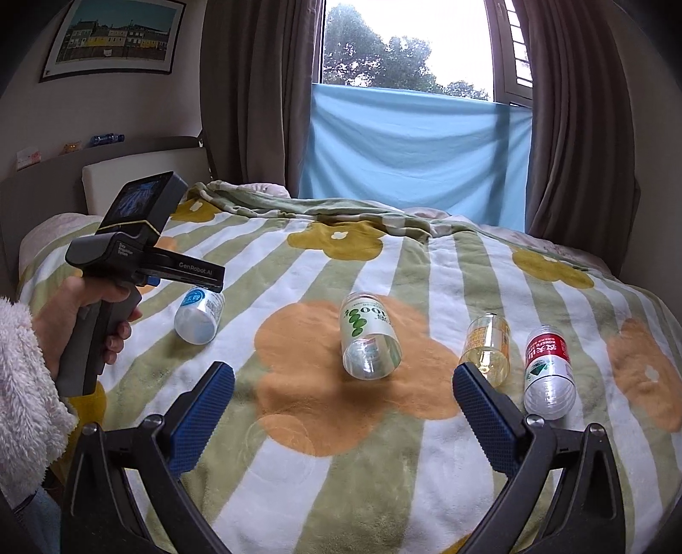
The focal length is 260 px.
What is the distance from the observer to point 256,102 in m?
0.881

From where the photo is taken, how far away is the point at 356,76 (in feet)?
3.087

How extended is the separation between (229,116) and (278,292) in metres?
1.090

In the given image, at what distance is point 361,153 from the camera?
3.587 feet

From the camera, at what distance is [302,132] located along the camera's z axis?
102.1 cm

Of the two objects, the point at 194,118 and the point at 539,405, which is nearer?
the point at 539,405

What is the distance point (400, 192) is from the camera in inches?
44.38

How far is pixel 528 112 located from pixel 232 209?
52.60 inches

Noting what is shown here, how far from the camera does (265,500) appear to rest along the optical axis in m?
0.148

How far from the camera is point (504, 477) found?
0.147 metres

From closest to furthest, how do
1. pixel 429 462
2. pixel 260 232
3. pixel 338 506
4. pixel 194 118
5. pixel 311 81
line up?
pixel 338 506 < pixel 429 462 < pixel 260 232 < pixel 311 81 < pixel 194 118

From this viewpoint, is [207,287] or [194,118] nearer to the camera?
[207,287]

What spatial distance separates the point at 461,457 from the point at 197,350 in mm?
323

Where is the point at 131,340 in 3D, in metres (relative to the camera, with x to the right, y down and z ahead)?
(-0.307, 0.073, 0.286)

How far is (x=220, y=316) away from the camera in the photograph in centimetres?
34.0

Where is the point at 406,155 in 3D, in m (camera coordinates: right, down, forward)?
(0.291, -0.611, 1.045)

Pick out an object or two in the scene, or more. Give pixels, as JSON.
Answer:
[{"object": "fleecy sleeve", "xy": [26, 392]}]

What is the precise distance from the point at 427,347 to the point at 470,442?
0.468 ft
